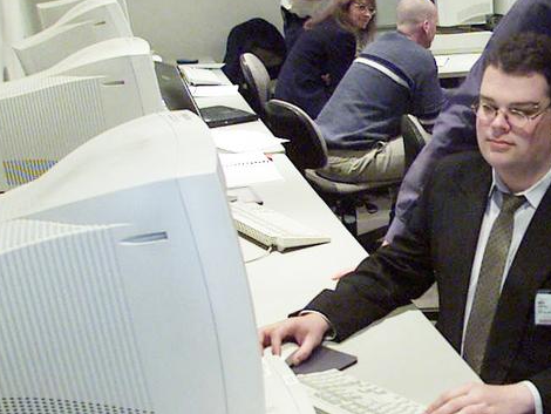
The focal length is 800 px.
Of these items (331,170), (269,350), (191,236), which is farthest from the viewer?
(331,170)

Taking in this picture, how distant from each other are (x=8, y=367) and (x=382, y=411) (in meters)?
0.59

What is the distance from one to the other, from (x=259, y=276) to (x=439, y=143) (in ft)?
1.83

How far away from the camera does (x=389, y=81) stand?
130 inches

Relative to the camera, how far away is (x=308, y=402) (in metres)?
1.08

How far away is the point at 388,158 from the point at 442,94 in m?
0.39

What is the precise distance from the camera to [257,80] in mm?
4197

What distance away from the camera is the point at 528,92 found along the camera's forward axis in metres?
1.60

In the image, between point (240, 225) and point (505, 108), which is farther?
point (240, 225)

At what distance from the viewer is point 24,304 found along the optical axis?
816mm

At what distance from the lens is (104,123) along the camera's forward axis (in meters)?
1.83

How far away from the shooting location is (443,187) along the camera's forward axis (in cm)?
172

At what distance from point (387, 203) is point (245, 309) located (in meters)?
3.49

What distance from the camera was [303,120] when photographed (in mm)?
3211

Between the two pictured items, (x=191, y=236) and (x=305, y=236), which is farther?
(x=305, y=236)

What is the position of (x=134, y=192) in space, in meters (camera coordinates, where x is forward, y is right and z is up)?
(0.82, -0.14, 0.01)

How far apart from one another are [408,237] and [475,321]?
240 mm

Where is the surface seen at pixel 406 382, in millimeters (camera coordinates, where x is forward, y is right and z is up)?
(1351, 220, -296)

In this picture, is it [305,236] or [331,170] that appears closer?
[305,236]

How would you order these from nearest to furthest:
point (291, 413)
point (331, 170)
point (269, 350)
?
point (291, 413), point (269, 350), point (331, 170)

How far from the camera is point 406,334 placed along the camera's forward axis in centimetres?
153

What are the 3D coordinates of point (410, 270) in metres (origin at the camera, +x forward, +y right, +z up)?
(1.71, 0.29, -0.13)

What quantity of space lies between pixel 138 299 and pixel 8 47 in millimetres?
2851
